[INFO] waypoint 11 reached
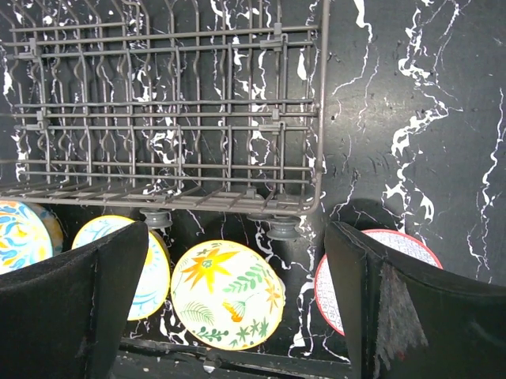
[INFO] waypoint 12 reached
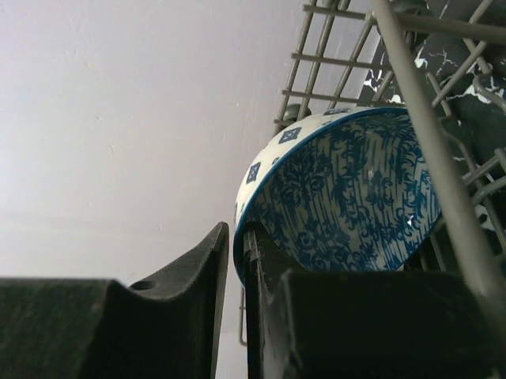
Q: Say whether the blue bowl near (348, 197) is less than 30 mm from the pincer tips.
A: nope
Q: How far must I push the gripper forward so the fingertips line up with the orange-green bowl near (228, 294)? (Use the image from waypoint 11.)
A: 60 mm
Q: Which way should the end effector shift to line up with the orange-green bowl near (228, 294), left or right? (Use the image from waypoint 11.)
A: left
